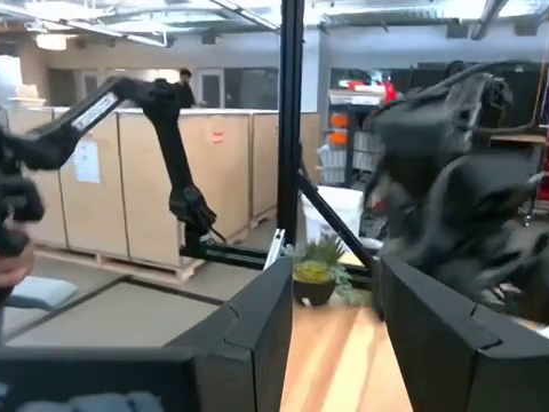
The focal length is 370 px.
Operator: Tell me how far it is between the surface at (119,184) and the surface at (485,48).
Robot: About 4.21 m.
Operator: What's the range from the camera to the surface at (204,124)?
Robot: 2.51 m.
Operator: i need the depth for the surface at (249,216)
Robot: 3.32 m or so.
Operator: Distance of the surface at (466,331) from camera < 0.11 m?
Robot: yes
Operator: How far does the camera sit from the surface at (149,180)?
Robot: Close to 2.37 m.
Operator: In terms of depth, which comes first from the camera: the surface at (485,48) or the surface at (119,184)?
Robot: The nearer one is the surface at (119,184).
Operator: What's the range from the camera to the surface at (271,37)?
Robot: Around 4.63 m.
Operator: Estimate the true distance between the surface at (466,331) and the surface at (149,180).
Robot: Approximately 2.45 m.
